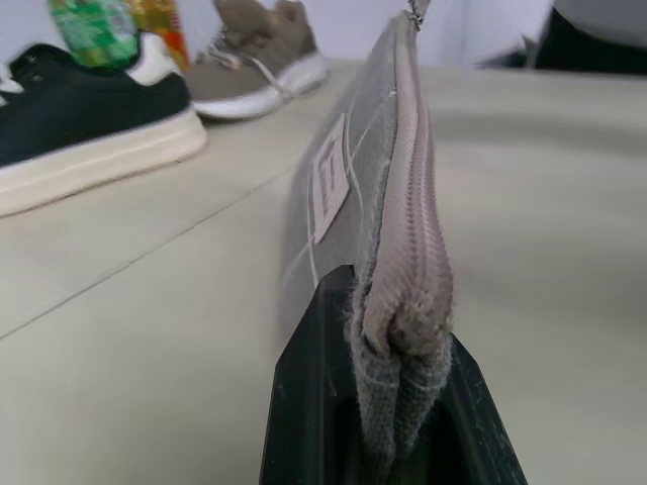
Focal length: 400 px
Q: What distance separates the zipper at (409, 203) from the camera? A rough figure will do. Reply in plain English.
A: Roughly 73 millimetres from the viewpoint.
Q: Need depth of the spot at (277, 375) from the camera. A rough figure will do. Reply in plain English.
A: Maybe 65 millimetres.
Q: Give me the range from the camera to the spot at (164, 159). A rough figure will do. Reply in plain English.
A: It's about 370 millimetres away.
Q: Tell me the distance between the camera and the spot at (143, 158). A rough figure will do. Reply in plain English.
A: Looks like 358 millimetres.
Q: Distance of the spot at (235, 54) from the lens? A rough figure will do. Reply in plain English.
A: 465 millimetres.
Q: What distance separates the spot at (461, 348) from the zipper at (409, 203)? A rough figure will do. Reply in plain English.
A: That's roughly 27 millimetres.
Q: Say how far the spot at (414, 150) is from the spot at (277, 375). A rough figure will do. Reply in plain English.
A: About 56 millimetres.
